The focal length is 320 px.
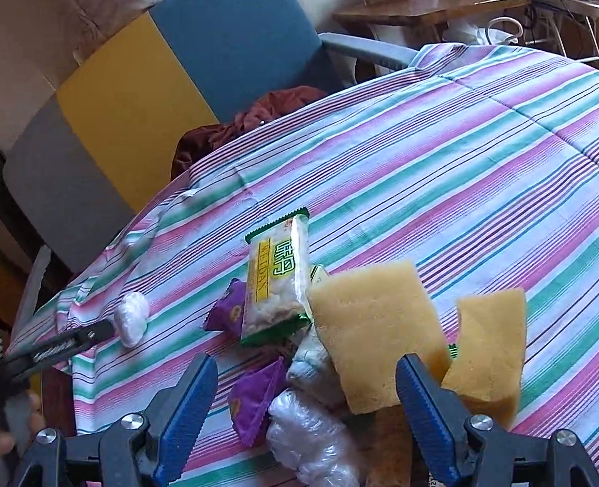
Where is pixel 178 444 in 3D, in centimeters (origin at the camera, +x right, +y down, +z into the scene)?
(-3.4, 5.5, 7.0)

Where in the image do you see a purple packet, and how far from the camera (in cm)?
(256, 397), 17.6 cm

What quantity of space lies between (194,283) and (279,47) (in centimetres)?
75.0

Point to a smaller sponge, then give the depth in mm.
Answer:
[489, 345], 113 mm

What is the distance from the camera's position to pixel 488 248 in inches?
8.46

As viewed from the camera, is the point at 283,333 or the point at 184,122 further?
the point at 184,122

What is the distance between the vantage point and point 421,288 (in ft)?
0.463

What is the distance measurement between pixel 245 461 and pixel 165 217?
313mm

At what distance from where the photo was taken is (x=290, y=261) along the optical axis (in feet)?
0.721

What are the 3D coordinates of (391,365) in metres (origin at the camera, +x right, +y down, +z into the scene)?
(0.039, 0.051, 0.124)

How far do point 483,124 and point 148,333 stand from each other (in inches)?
17.45

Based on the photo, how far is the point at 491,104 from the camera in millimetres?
323

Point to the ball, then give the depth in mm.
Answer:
[133, 319], 294 mm

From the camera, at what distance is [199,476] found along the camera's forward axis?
18.6 cm

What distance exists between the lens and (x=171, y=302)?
325mm

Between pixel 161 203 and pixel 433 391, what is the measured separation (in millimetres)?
472

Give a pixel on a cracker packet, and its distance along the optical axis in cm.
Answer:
(279, 283), 21.1 cm

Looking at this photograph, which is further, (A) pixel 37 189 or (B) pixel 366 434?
(A) pixel 37 189

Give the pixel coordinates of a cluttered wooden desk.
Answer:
(427, 5)

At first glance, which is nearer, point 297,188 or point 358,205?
point 358,205

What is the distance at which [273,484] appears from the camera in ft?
0.545

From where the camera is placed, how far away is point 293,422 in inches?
5.98

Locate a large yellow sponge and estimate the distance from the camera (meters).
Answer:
[375, 329], 0.133 meters
